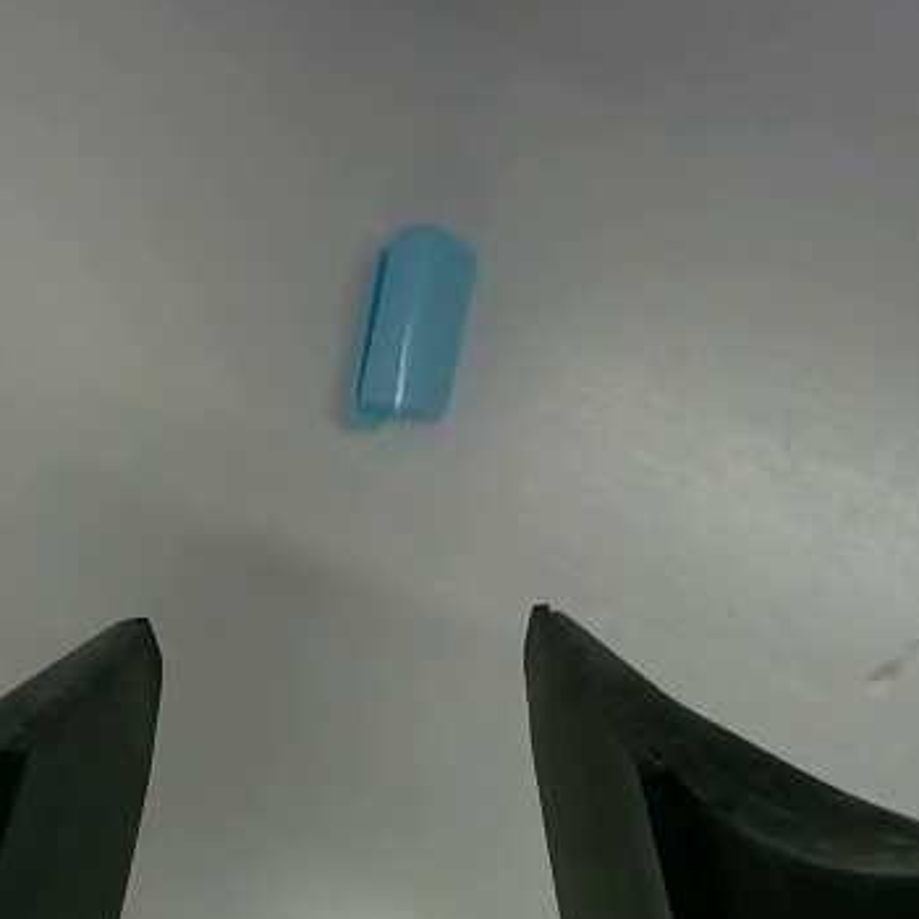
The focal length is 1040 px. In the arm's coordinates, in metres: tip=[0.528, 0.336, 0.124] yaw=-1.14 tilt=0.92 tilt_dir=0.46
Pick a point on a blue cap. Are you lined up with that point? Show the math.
Blue cap: pixel (412, 328)
Spot straight below the gripper: (374, 602)
Error right in the picture ≈ 0.009 m
Error up in the picture ≈ 0.058 m
Picture right, in the arm's axes = (cos(yaw), sin(yaw)) = (cos(-1.14), sin(-1.14)) = (0.418, -0.909)
Picture up, in the arm's axes = (-sin(yaw), cos(yaw)) = (0.909, 0.418)
Move = error right * picture right + error up * picture up = 0.009 * (0.418, -0.909) + 0.058 * (0.909, 0.418) = (0.056, 0.016) m
Goal = tip + move = (0.528, 0.336) + (0.056, 0.016) = (0.584, 0.352) m
Distance to move = sqrt(0.056^2 + 0.016^2) = 0.058 m
Lined up (within 0.02 m)? 0.058 >= 0.02, so no
